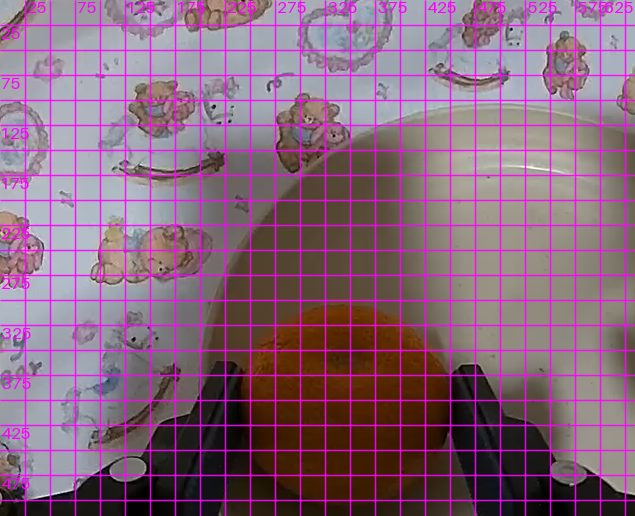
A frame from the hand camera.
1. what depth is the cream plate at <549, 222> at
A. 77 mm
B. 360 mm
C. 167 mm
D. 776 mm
C
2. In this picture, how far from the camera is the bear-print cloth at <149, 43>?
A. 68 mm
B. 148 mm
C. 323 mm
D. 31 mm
B
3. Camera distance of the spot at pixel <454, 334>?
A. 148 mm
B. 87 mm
A
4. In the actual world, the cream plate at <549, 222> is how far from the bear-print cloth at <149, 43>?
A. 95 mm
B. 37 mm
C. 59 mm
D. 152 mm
D
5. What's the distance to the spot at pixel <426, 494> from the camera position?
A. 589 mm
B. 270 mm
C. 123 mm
C
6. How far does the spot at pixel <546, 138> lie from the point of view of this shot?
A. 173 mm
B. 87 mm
A
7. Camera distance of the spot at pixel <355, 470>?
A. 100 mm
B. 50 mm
A
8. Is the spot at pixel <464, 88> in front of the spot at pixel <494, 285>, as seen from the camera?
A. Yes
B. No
B
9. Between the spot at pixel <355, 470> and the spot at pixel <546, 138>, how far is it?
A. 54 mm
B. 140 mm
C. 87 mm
B
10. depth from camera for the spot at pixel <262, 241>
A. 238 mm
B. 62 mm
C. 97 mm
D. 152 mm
D
